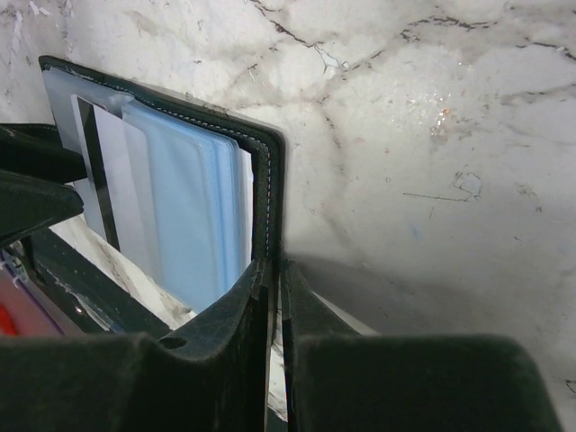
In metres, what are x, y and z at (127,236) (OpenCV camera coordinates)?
(-0.084, 0.011, 0.204)

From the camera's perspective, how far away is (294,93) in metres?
0.12

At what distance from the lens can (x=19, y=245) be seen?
0.39 meters

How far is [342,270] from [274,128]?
0.175 feet

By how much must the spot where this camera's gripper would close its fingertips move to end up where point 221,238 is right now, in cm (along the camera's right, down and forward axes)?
(-2.2, -1.1, 0.6)

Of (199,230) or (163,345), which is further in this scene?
(199,230)

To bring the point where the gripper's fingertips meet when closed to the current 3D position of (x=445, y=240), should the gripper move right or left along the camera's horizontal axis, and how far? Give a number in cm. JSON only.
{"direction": "right", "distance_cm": 4.7}

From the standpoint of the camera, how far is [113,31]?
0.519 feet

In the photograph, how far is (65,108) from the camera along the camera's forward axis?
0.19 m

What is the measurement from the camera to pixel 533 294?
0.318 ft

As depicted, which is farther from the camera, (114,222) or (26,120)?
(26,120)

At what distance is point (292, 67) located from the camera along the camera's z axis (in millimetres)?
113

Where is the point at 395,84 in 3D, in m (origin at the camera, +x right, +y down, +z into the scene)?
(0.027, -0.033, 0.096)

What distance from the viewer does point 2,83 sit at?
0.840ft

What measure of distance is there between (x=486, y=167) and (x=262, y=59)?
71mm

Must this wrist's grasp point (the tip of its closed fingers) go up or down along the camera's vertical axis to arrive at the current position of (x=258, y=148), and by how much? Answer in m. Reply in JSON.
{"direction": "up", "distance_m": 0.042}

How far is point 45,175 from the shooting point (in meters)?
0.19

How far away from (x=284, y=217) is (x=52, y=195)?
106 mm

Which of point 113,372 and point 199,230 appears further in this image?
point 199,230

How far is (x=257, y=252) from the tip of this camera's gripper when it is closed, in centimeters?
0.9

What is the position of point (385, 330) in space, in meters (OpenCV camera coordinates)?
(0.034, 0.040, 0.134)

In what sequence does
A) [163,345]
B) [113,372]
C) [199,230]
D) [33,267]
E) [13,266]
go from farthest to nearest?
[13,266]
[33,267]
[199,230]
[163,345]
[113,372]

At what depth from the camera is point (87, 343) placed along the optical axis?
0.03m

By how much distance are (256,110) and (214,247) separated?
0.199ft

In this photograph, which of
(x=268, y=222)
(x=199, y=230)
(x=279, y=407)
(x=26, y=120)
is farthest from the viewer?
(x=26, y=120)

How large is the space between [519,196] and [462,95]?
0.03 meters

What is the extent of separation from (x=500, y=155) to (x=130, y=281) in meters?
0.24
